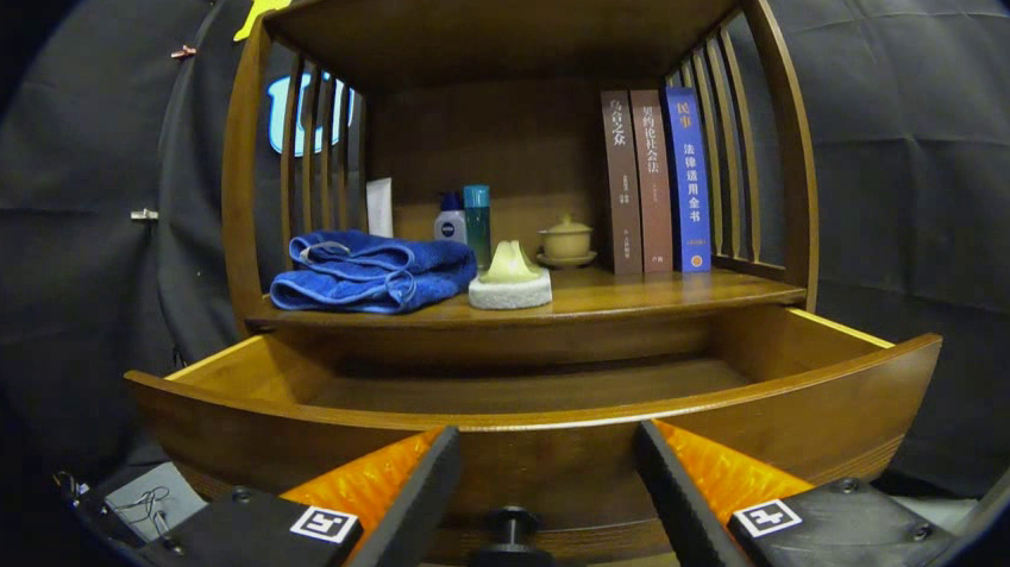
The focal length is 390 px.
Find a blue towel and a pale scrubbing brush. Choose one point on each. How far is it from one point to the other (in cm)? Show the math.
Blue towel: at (364, 271), depth: about 34.7 cm
Pale scrubbing brush: at (513, 287), depth: about 32.7 cm
Gap in the image plane: about 14.8 cm
Depth gap = 34.7 - 32.7 = 2.0 cm
Distance = sqrt(gap in the image plane^2 + depth gap^2) = sqrt(14.8^2 + 2.0^2) = 14.9 cm
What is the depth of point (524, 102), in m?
0.61
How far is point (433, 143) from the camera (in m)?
0.62
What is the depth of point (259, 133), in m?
0.85
